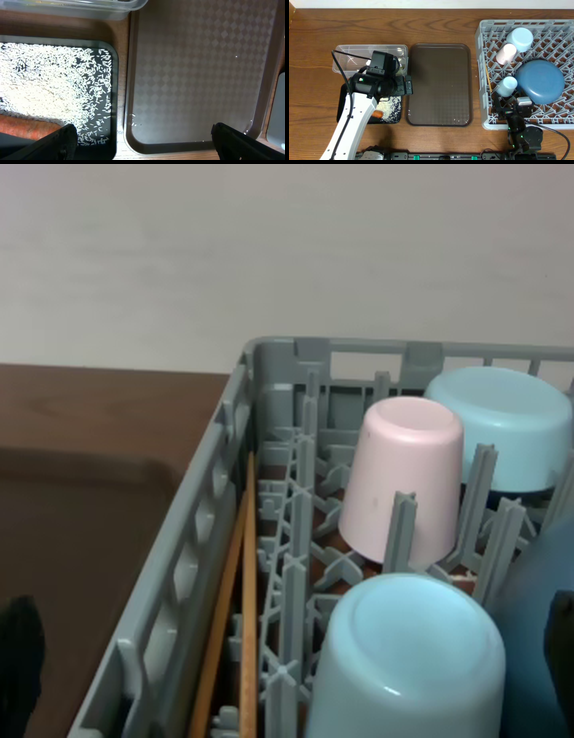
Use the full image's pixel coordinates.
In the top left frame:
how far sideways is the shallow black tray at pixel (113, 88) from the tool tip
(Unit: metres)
Left: 0.05 metres
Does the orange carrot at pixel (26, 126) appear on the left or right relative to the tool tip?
Left
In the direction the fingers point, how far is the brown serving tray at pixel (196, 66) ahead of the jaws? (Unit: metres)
0.18 metres
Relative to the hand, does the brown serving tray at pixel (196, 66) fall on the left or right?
Right
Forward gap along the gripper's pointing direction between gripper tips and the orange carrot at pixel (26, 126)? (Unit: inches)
3 inches
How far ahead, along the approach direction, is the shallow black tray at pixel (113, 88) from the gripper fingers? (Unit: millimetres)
140 millimetres
